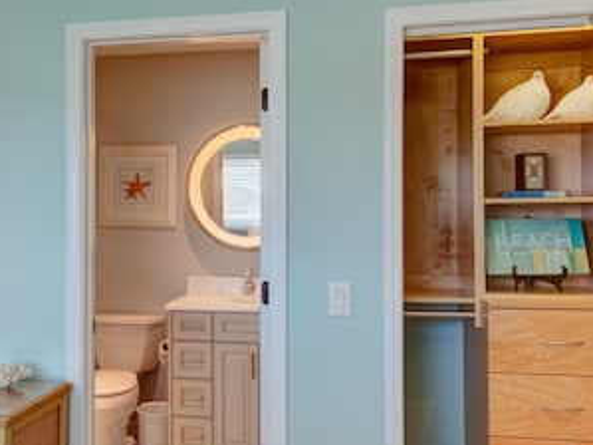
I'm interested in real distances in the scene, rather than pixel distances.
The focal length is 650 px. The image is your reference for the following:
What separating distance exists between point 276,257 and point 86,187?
2.44 feet

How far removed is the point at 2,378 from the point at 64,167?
762mm

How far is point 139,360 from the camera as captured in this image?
12.2ft

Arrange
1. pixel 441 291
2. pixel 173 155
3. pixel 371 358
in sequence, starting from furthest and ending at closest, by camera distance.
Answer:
1. pixel 173 155
2. pixel 441 291
3. pixel 371 358

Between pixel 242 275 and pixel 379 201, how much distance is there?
1728mm

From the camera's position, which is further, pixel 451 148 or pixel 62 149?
pixel 451 148

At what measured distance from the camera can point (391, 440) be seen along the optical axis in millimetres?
2267

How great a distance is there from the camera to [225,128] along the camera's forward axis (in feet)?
12.5

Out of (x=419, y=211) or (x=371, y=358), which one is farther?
(x=419, y=211)

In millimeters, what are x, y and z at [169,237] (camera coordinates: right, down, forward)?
(-774, 87, 3878)

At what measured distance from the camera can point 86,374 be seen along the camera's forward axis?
7.70 feet

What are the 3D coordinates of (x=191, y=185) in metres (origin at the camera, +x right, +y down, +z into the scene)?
(-0.63, -0.22, 3.81)

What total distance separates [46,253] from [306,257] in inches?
37.7

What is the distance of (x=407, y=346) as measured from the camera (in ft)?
9.71

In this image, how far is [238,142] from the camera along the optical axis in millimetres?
3822

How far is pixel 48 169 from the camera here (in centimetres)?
232

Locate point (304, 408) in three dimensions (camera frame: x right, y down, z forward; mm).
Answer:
(17, 630, 2292)

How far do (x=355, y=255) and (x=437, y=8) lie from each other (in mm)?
867

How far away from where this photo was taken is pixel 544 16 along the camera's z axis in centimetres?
219

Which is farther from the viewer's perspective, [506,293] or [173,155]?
[173,155]

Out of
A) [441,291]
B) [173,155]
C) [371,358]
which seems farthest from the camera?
[173,155]

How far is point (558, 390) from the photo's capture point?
2452mm

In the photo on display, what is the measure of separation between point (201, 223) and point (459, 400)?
1.70m
